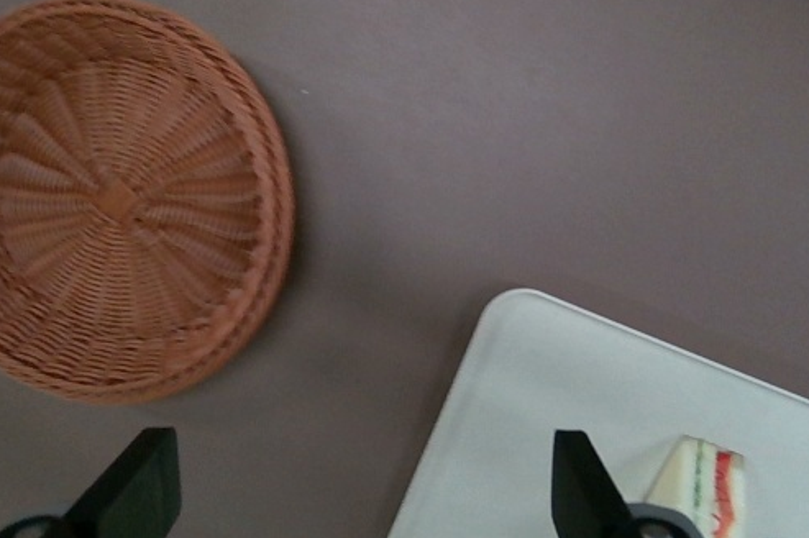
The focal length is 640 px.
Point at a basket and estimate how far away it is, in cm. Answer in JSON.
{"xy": [94, 191], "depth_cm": 49.4}
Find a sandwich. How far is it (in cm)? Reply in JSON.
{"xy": [704, 486], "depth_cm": 46.0}
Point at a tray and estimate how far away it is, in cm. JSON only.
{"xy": [525, 409], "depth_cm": 49.7}
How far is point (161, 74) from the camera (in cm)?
47.9
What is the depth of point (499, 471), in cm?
50.4
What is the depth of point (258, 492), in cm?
52.3
